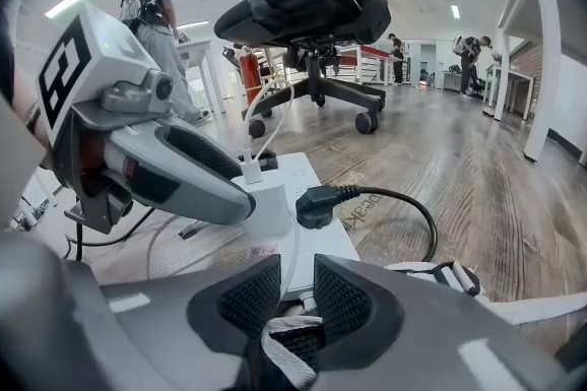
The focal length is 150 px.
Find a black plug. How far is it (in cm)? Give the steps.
Position in the image: (317, 202)
Opposite edges: (327, 186), (327, 224)
Size in pixels = 224 - 186 = 38 px
True size ~ 3.5 cm
Distance = focal length * true size / size in pixels = 150 * 3.5 / 38 = 13.8 cm
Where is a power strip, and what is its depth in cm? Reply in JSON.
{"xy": [295, 170], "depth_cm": 22.6}
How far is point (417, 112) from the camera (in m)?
0.625
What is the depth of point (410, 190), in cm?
19.8
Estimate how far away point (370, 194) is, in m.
0.204
